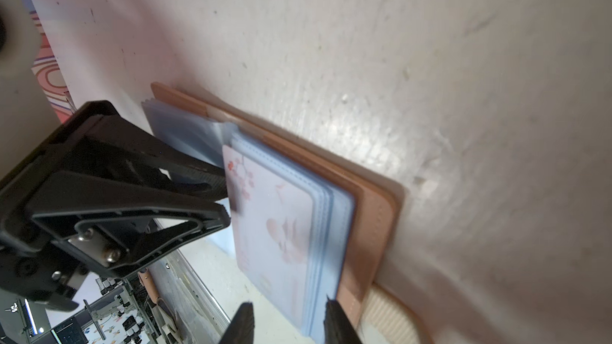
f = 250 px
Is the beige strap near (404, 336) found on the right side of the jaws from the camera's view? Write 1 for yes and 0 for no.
1

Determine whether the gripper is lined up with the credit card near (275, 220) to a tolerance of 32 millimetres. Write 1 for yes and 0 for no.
1

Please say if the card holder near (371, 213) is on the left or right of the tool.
right

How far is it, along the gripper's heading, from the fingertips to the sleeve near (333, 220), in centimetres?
about 1.8 centimetres

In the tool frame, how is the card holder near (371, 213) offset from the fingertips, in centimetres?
right by 2.7 centimetres, up by 3.7 centimetres, forward by 1.0 centimetres

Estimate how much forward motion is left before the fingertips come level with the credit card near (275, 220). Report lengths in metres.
about 0.039 metres

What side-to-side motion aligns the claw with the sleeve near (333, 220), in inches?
right by 0.6 inches

